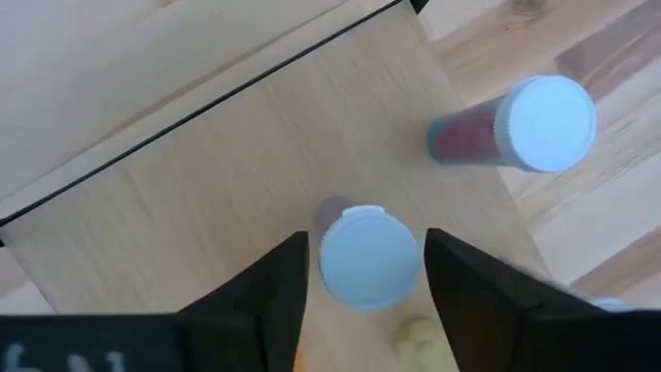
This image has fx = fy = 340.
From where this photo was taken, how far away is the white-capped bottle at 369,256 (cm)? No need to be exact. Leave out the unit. 9
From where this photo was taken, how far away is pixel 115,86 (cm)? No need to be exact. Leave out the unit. 18
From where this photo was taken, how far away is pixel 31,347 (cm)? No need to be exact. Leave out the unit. 4
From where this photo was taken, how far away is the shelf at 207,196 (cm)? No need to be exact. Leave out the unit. 14
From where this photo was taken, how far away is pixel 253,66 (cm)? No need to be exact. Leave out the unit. 19
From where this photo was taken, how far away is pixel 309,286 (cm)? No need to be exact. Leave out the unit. 15
